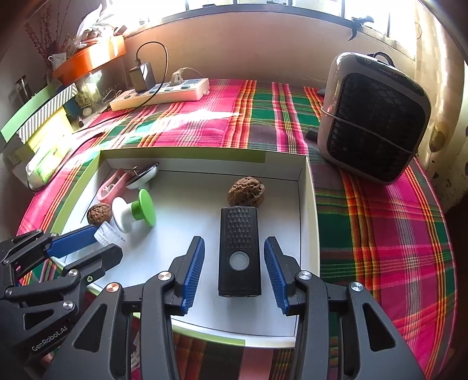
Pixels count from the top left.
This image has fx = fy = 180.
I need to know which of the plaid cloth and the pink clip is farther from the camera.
pink clip
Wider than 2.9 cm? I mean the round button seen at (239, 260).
nope
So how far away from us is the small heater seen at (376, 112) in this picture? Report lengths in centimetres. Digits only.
11.0
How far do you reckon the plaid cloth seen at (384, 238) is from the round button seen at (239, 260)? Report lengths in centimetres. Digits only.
14.9
